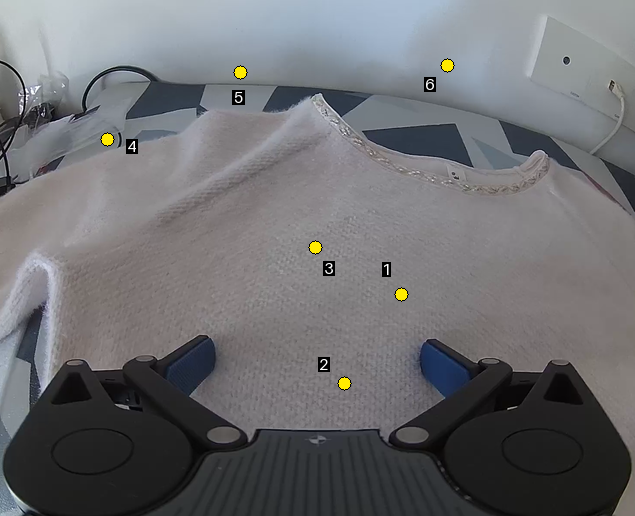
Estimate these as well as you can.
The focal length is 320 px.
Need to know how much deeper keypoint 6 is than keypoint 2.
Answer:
15.5cm
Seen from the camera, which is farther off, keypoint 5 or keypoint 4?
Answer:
keypoint 5
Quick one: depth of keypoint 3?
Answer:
18.9cm
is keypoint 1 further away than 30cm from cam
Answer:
nope
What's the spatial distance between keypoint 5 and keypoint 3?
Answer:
28.2cm
